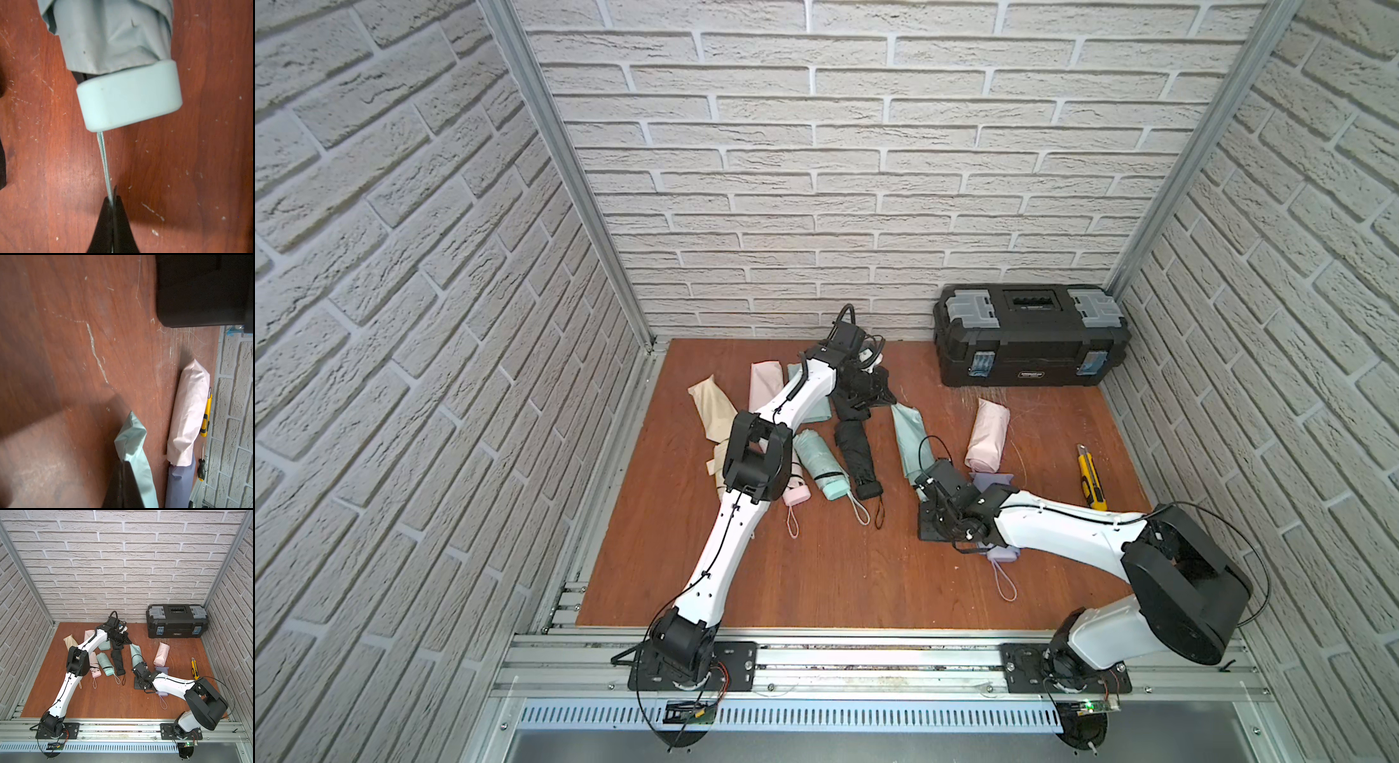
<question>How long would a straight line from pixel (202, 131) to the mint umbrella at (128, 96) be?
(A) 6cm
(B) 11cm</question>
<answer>A</answer>
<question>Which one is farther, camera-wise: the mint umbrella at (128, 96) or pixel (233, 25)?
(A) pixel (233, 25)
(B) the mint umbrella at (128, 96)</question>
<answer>A</answer>
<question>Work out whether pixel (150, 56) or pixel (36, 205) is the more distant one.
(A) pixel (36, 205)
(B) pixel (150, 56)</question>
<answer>A</answer>
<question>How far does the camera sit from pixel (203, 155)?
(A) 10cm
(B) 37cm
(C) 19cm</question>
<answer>A</answer>
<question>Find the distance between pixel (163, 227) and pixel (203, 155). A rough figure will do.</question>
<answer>6cm</answer>
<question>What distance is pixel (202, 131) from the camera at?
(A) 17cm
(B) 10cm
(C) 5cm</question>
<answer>B</answer>
